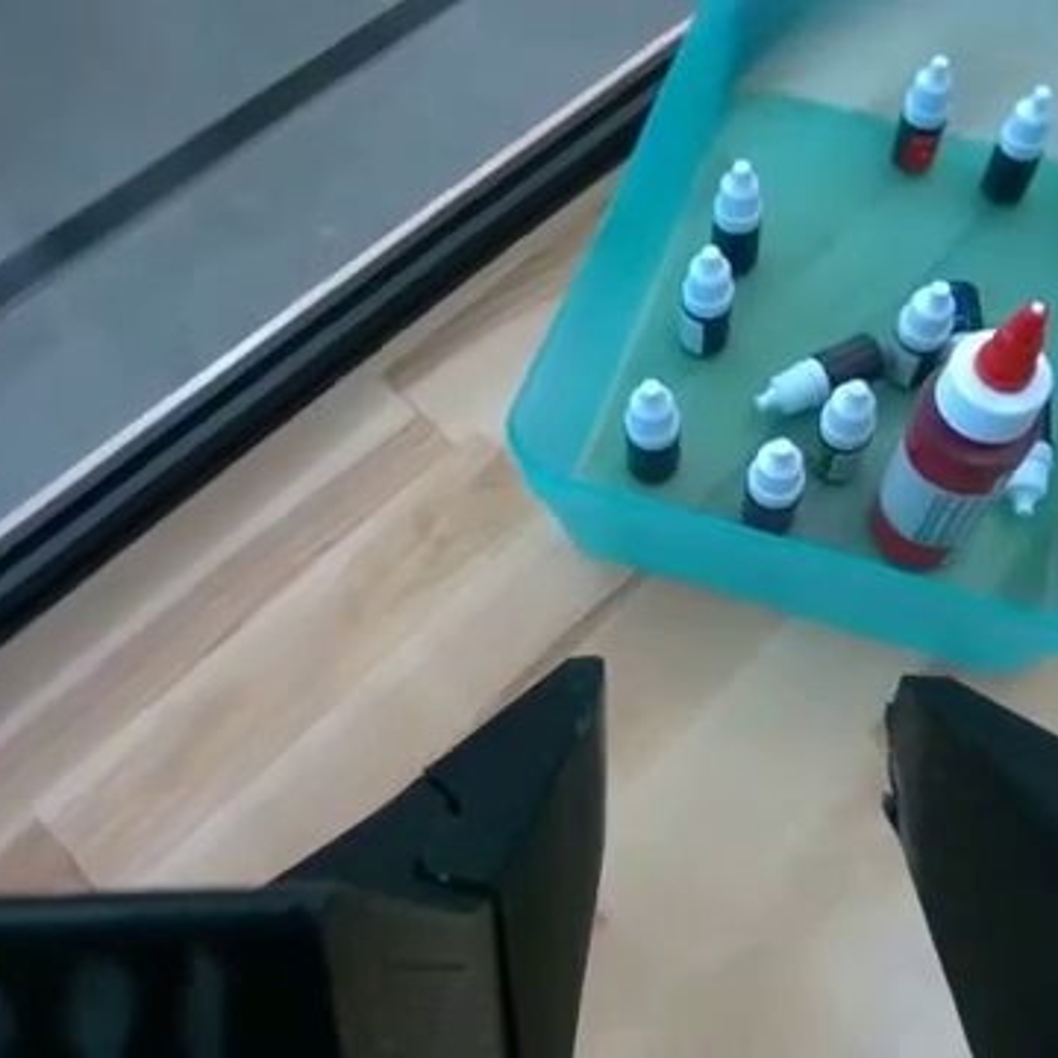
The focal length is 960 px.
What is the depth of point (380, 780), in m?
0.30
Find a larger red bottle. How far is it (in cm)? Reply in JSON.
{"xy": [968, 442], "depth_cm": 25.6}
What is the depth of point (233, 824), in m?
0.29
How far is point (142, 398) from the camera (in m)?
1.35
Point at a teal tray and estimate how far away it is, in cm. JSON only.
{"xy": [792, 72], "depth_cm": 41.9}
